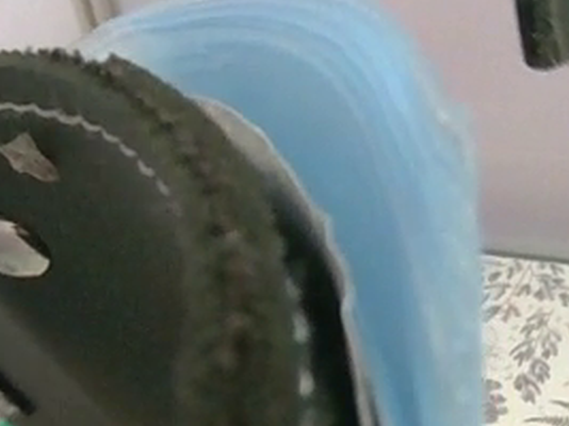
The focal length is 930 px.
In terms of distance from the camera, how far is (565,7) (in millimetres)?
131

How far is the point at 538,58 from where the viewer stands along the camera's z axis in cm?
13.2

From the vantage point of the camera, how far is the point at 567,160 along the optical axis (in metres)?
0.822

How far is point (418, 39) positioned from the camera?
0.818 m

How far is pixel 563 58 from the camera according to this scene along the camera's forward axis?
0.435 feet
